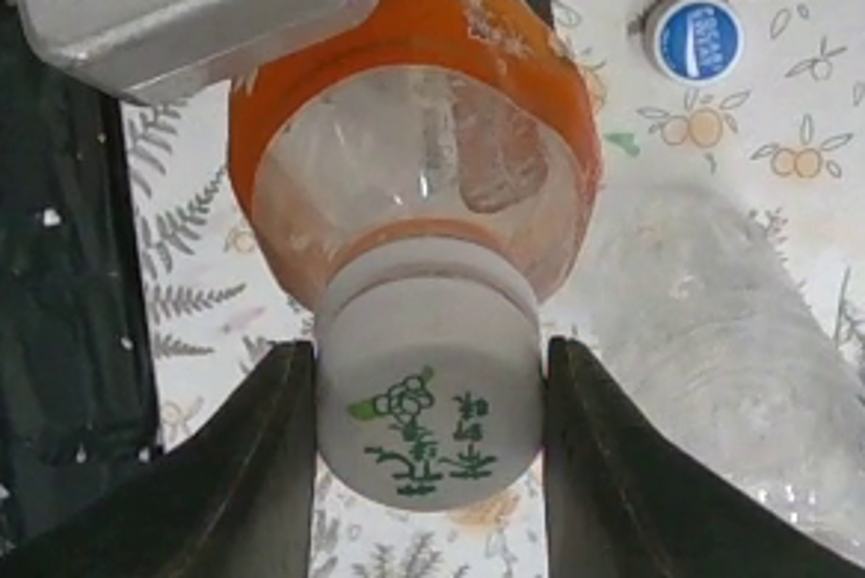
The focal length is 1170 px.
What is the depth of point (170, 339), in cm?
41.7
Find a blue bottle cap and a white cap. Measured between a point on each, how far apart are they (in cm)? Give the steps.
Blue bottle cap: at (691, 34), depth ≈ 36.4 cm
White cap: at (428, 330), depth ≈ 14.0 cm
Offset in the image plane ≈ 10.6 cm
Depth offset = 36.4 - 14.0 = 22.4 cm
Straight-line distance = sqrt(offset in the image plane^2 + depth offset^2) = sqrt(10.6^2 + 22.4^2) = 24.8 cm
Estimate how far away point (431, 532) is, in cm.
43.5
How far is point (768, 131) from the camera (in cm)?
38.7
